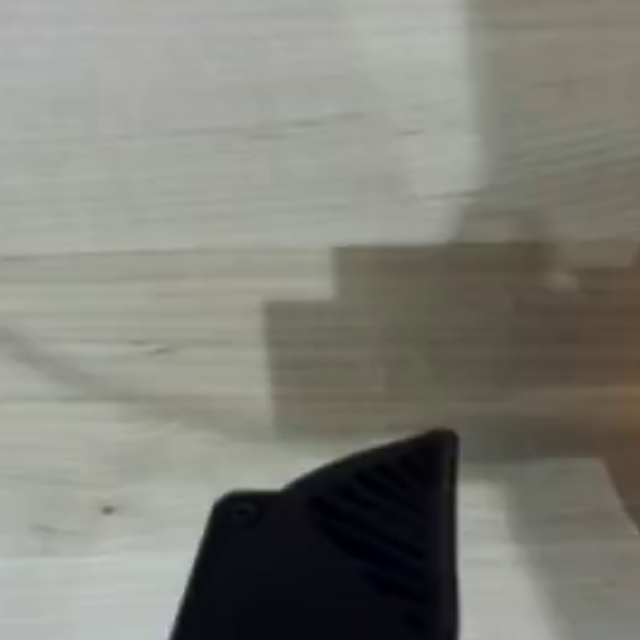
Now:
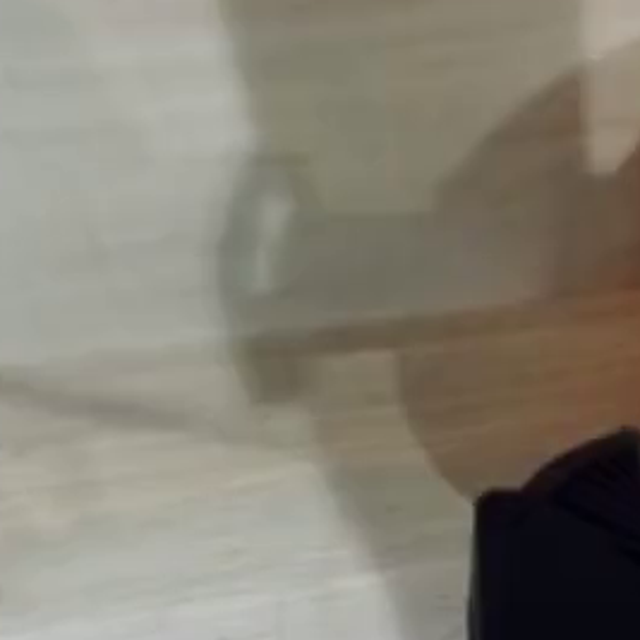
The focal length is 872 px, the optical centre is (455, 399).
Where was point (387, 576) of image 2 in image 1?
[540, 551]
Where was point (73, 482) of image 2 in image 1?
[218, 396]
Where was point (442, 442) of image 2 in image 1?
[639, 403]
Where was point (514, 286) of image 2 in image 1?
out of view
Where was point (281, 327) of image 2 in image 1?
[471, 239]
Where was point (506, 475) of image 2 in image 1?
out of view
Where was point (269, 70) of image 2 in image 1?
out of view
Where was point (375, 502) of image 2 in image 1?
[549, 464]
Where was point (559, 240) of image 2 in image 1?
out of view
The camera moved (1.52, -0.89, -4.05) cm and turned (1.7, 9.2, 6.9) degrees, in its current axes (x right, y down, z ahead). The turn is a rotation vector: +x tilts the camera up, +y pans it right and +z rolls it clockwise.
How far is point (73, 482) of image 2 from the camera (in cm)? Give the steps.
Match in image 1: (218, 396)
Lens distortion: small
Corrected for the turn = (218, 396) rotated by (-1.7, -9.2, -6.9) degrees = (62, 461)
Disparity in y = 461 − 482 = -21 px
Pixels from centre = 461 − 399 = 62 px
Depth = (focal length × move down − pixels from centre × move ahead) ÷ disparity = (872 × (-0.89) − 62 × (-4.05)) ÷ (-21) = (-776.08 − (-251.1)) ÷ (-21) = -524.98 ÷ (-21) = 25.0 cm
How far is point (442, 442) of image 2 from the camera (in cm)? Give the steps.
Match in image 1: (639, 403)
Lens distortion: small
Corrected for the turn = (639, 403) rotated by (-1.7, -9.2, -6.9) degrees = (497, 415)
Disparity in x = 497 − 442 = 55 px
Pixels from centre = 497 − 455 = 42 px
Depth = (focal length × move right − pixels from centre × move ahead) ÷ disparity = (872 × 1.52 − 42 × (-4.05)) ÷ 55 = (1325.44 − (-170.1)) ÷ 55 = 1495.54 ÷ 55 = 27.2 cm
